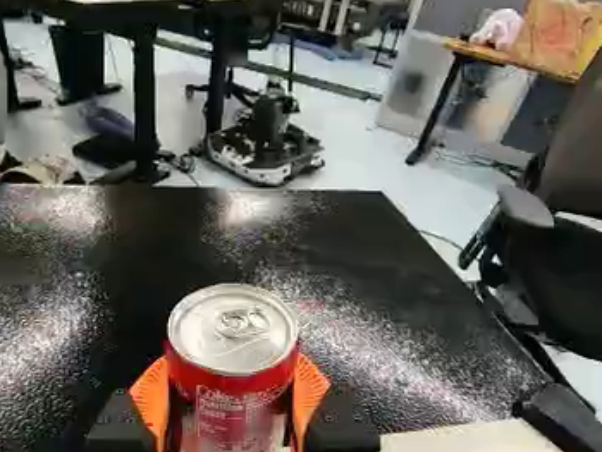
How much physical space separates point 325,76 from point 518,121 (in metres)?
2.043

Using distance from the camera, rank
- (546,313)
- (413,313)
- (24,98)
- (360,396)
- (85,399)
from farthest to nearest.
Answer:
1. (24,98)
2. (546,313)
3. (413,313)
4. (360,396)
5. (85,399)

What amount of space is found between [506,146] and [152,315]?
11.354 ft

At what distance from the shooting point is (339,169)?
2797mm

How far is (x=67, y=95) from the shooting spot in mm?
3011

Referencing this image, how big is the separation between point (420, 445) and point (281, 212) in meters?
0.291

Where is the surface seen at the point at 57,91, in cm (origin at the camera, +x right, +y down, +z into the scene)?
(-181.9, -101.2, 303.4)

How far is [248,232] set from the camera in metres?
0.434

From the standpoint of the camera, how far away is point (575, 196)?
1335 millimetres

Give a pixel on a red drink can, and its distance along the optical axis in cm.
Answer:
(233, 397), 15.5 cm

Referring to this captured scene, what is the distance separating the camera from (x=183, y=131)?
2.836 metres

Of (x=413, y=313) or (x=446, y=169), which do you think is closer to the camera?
(x=413, y=313)

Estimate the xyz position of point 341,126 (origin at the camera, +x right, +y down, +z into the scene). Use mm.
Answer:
(294, -767, 3546)

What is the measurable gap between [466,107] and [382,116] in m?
0.587

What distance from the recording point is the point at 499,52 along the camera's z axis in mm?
2778

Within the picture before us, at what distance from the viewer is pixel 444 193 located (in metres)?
2.822

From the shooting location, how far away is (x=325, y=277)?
39.9cm

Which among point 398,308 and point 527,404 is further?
point 398,308
